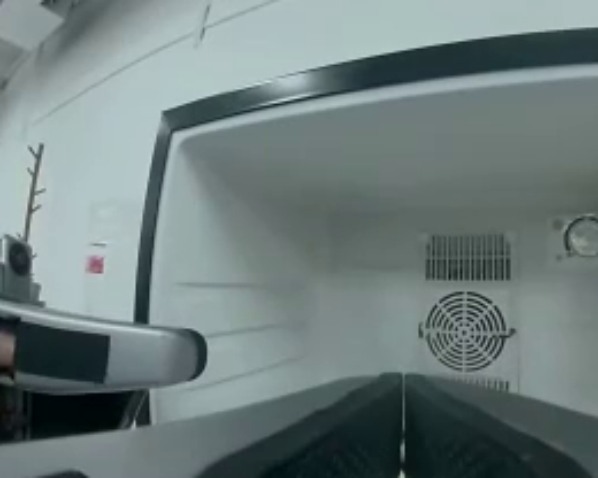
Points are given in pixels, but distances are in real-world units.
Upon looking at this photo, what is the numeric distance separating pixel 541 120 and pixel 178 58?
1704 mm

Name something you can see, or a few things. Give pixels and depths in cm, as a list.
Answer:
- round fan grille [468,332]: 30.5 cm

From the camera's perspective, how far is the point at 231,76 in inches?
50.30

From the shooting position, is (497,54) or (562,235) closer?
(497,54)

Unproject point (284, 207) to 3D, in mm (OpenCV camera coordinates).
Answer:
(-16, -32, 365)

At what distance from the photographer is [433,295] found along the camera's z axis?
338 millimetres

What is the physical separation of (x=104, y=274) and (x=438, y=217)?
117.3 cm

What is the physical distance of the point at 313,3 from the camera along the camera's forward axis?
1.100 meters

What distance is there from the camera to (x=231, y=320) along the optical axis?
0.309 metres

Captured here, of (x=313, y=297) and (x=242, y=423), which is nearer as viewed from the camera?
(x=242, y=423)

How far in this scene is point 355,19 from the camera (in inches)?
39.02

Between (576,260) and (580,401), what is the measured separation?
139mm

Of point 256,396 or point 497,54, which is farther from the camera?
point 256,396

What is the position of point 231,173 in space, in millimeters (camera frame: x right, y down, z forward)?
(-58, -54, 299)

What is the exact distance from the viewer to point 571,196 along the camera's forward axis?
25.3cm

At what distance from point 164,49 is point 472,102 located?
1840mm

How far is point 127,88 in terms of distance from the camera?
5.696ft

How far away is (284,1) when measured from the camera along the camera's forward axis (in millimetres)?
1187
